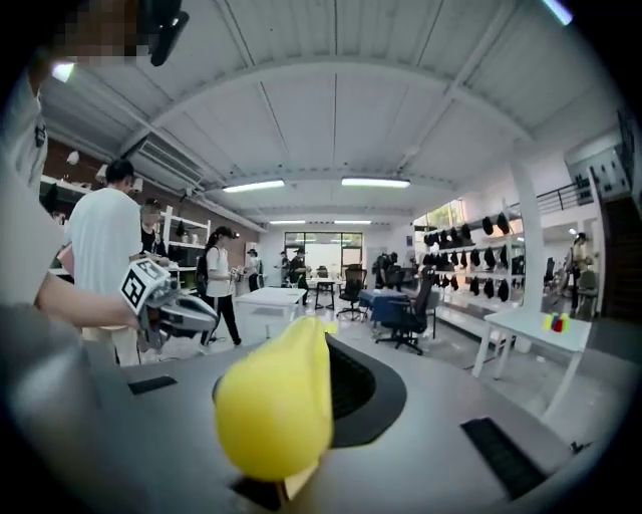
Quick one: depth of the spot at [209, 218]? Reply in plain English. It's about 10.4 feet away.
how far is it the spot at [375, 251] to the spot at [229, 308]
Reply in plain English. Close to 14.7 feet.
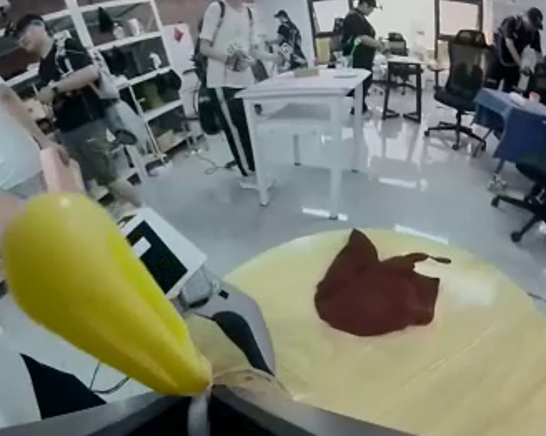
Quick one: depth of the spot at [385, 320]? Reply in plain English. It's about 1.0 feet away.
how far is it the spot at [277, 143] to the spot at [192, 95]
Reply in plain English. Close to 4.1 feet.
